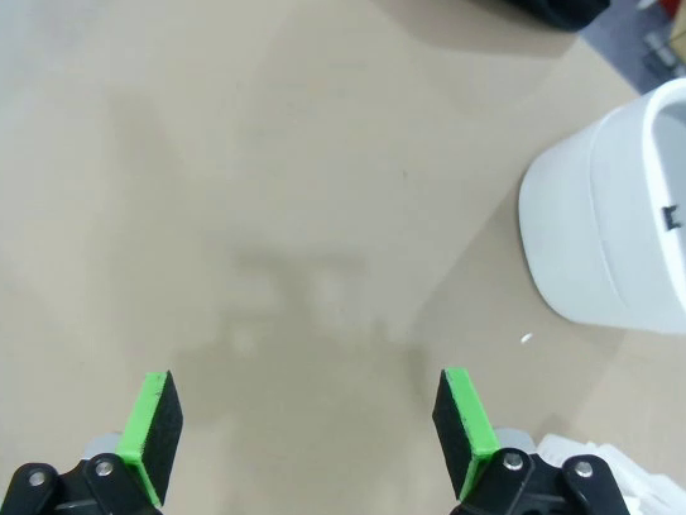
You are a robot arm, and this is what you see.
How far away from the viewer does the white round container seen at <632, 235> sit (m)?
0.188 metres

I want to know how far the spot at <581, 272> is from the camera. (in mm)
240 millimetres

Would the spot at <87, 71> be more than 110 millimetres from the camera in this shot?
yep

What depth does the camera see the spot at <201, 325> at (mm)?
275 millimetres

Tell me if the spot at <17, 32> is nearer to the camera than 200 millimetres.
nope

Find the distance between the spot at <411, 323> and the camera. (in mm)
288 millimetres

